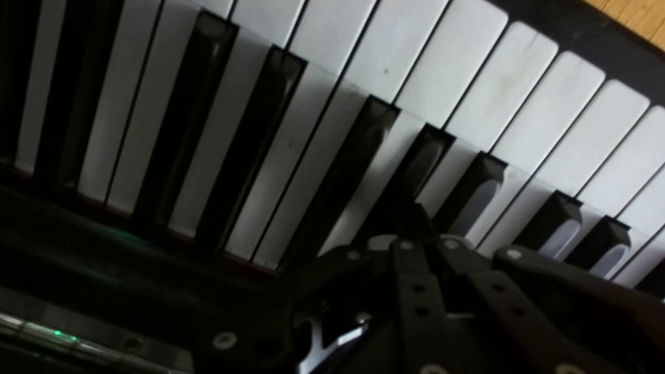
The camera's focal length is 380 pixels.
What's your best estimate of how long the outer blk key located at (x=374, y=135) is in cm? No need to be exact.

around 8 cm

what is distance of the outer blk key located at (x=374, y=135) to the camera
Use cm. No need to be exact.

around 15 cm

